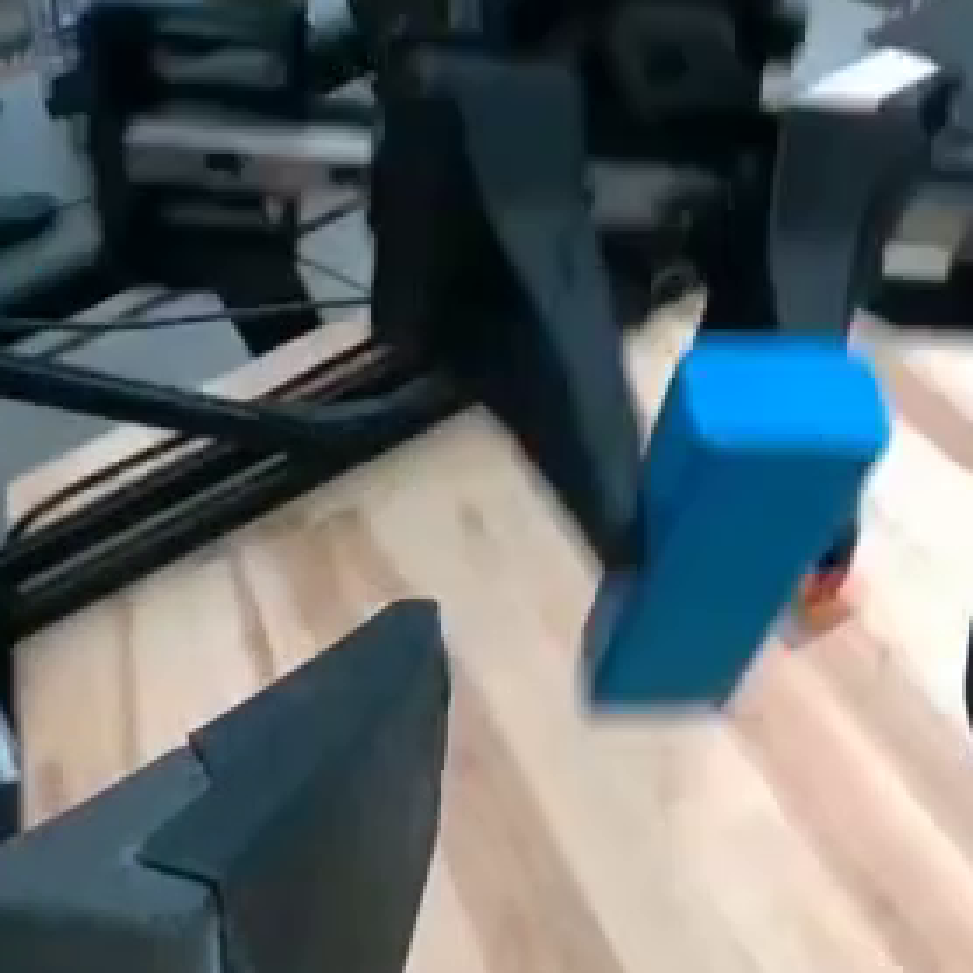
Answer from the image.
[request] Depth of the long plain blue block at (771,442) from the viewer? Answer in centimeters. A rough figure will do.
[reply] About 14cm
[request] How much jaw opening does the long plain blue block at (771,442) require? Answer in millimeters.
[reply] About 24mm
